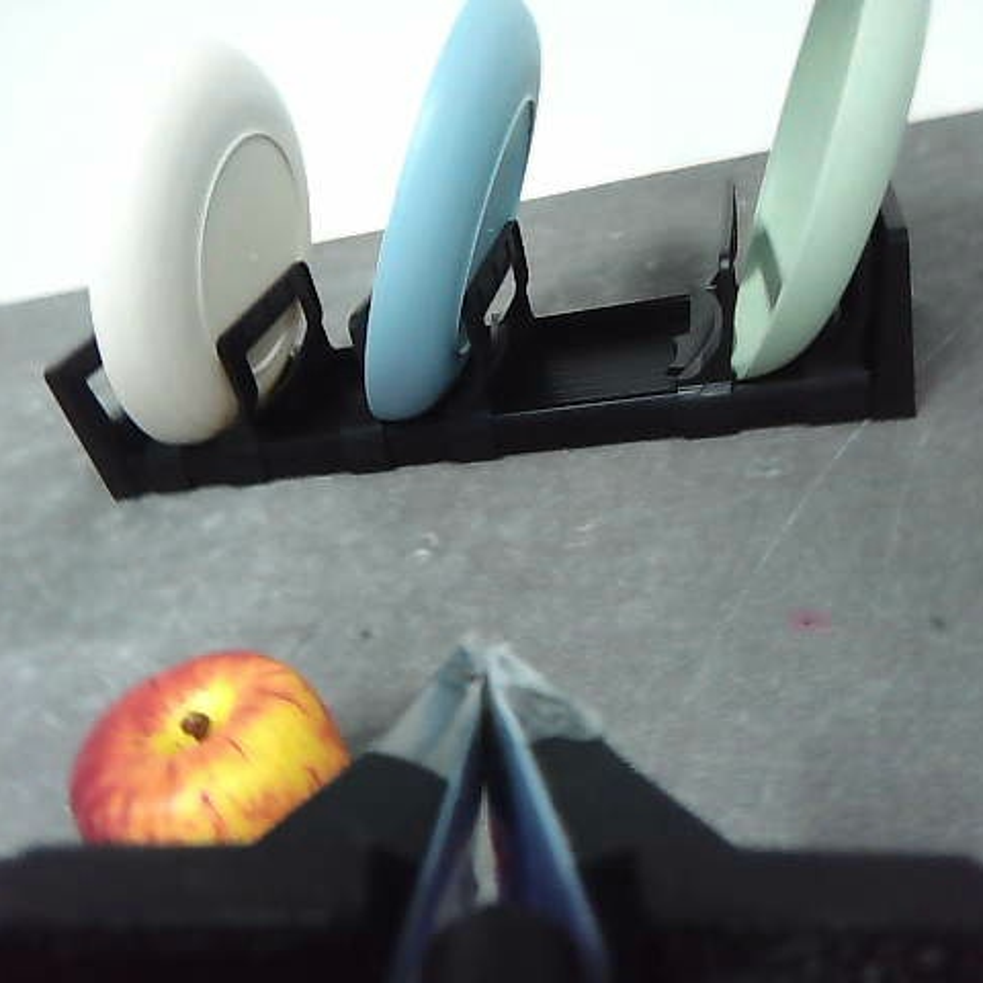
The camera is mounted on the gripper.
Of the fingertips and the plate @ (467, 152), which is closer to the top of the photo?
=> the plate @ (467, 152)
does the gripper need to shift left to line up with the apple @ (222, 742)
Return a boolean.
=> true
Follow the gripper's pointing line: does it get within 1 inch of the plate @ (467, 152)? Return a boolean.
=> false
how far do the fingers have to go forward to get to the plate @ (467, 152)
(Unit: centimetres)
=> 26 centimetres
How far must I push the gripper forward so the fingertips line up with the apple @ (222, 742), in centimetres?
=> 7 centimetres
